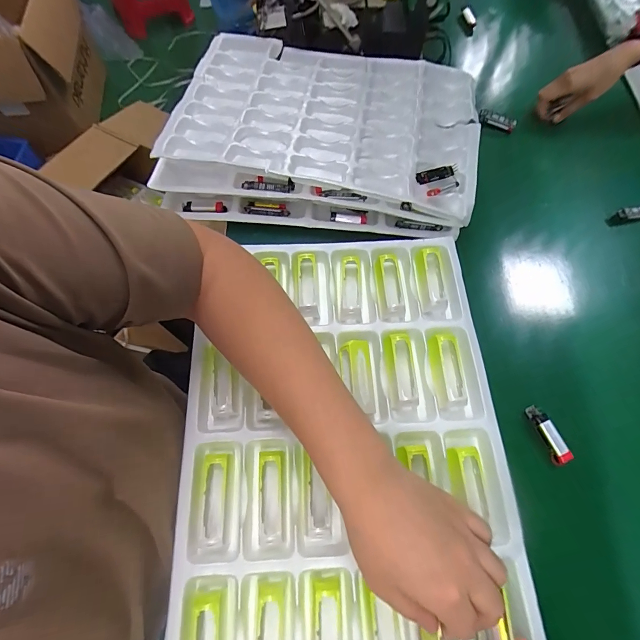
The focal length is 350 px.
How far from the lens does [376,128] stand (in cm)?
54.2

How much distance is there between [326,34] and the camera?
65.3 centimetres

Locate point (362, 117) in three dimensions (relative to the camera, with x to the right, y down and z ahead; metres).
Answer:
(0.066, -0.314, 0.546)

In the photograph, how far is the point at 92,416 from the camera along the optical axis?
0.724 ft

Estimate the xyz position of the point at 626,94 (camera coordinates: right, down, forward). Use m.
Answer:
(0.592, -0.436, 0.681)

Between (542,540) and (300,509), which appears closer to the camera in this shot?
(300,509)

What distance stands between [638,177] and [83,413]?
0.92 meters

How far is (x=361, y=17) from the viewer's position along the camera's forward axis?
64.9 cm

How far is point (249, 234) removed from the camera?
21.21 inches

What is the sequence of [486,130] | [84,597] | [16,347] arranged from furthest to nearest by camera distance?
[486,130]
[84,597]
[16,347]

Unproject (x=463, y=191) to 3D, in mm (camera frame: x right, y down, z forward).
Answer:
(211, -190, 519)

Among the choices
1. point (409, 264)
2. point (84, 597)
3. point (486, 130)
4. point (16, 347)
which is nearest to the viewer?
point (16, 347)

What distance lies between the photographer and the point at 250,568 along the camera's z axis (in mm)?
311

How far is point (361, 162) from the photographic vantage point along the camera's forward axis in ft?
1.71

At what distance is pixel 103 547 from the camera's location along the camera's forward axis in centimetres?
23.7

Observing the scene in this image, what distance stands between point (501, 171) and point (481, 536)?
0.60 m

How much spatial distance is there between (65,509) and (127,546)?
0.08 metres

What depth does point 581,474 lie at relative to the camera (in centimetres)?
49.7

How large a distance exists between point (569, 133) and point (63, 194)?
33.39 inches

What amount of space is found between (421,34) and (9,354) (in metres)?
0.81

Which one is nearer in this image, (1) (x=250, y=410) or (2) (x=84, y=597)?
(2) (x=84, y=597)

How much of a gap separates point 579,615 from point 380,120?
28.48 inches

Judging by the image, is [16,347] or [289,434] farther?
[289,434]
